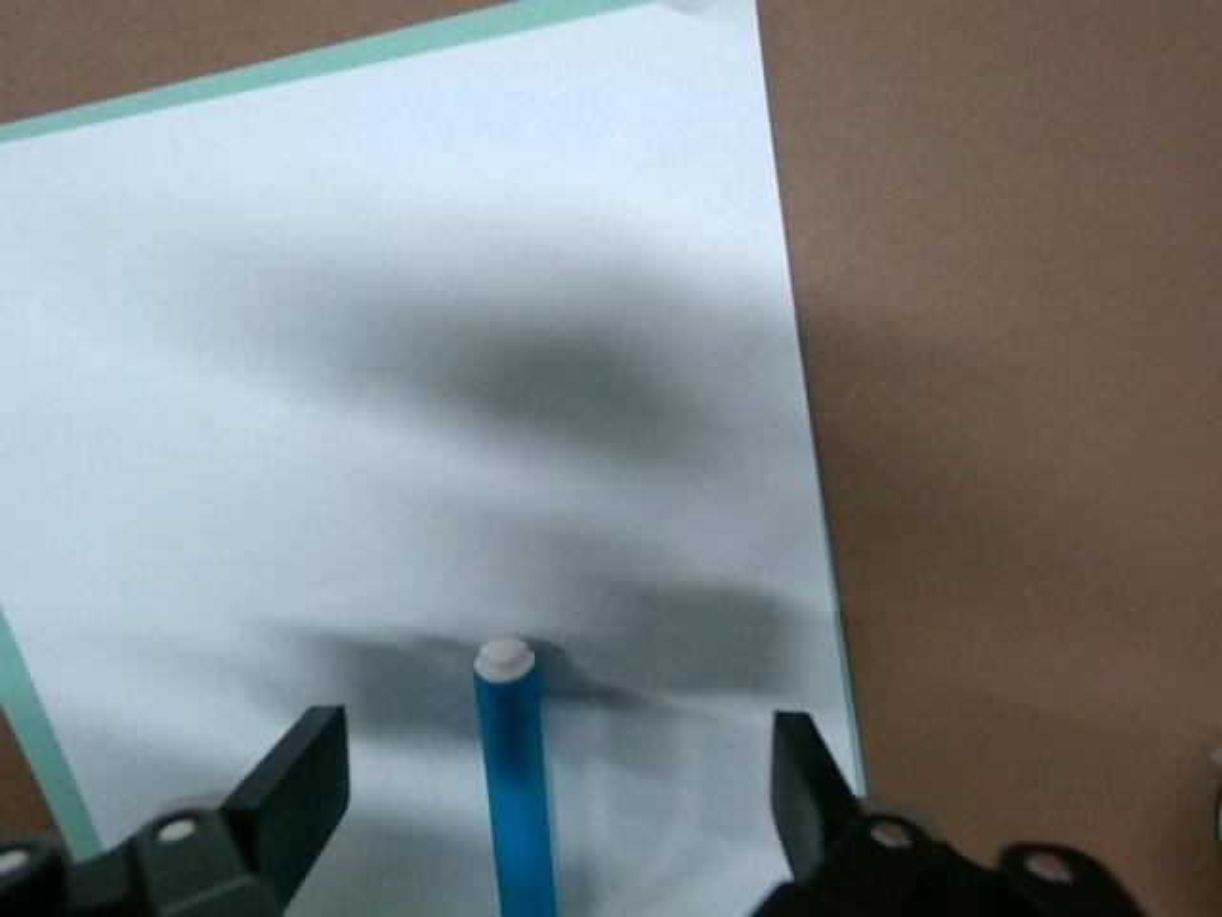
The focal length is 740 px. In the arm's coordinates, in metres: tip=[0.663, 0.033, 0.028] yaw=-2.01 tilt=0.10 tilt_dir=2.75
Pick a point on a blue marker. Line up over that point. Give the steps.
Blue marker: pixel (506, 673)
Going straight down, the gripper lands at: (572, 667)
Gap right in the picture ≈ -0.016 m
Gap up in the picture ≈ 0.005 m
Picture right, in the arm's axes = (cos(yaw), sin(yaw)) = (cos(-2.01), sin(-2.01)) = (-0.425, -0.905)
Picture up, in the arm's axes = (-sin(yaw), cos(yaw)) = (0.905, -0.425)
Move = gap right * picture right + gap up * picture up = -0.016 * (-0.425, -0.905) + 0.005 * (0.905, -0.425) = (0.011, 0.012) m
New position = tip + move = (0.663, 0.033) + (0.011, 0.012) = (0.674, 0.045) m
Length of the move = sqrt(0.011^2 + 0.012^2) = 0.016 m
Lined up before the move (within 0.02 m)? 0.016 < 0.02, so yes
